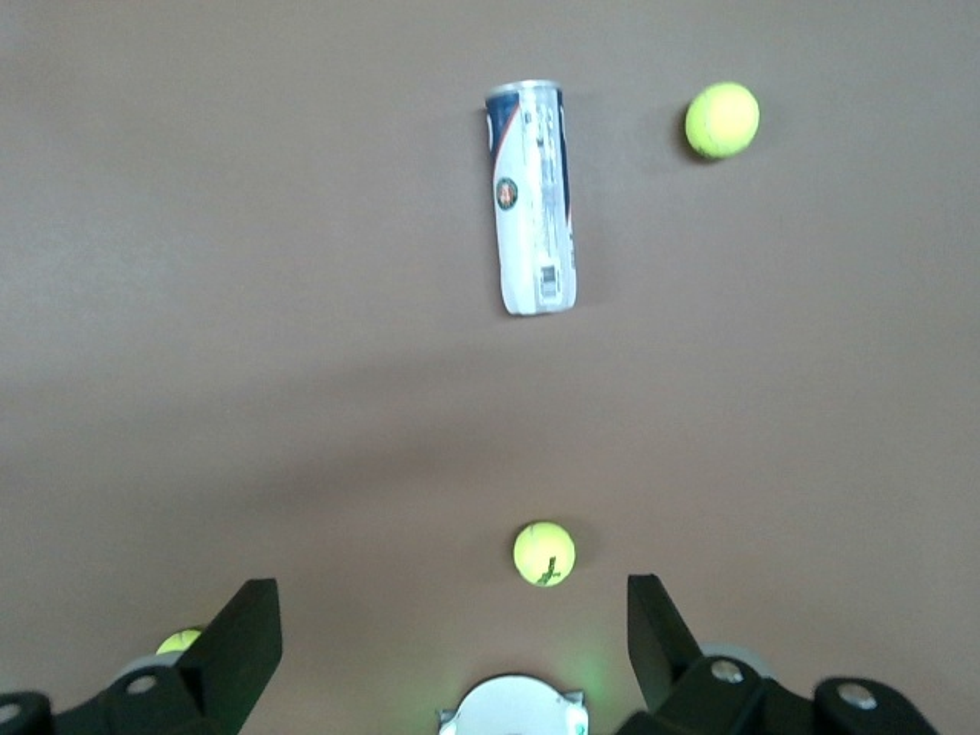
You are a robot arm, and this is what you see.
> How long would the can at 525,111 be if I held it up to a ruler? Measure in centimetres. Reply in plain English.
I make the can at 525,111 about 20.8 cm.
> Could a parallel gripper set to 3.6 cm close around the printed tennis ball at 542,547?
No
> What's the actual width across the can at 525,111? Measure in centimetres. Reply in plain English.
Around 6.8 cm across.
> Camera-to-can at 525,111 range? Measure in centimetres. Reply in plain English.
Roughly 53.2 cm from the viewpoint.
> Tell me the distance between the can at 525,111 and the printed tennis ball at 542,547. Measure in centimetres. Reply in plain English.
Roughly 44.3 cm.
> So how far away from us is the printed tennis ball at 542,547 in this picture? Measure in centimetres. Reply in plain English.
Roughly 64.6 cm from the viewpoint.
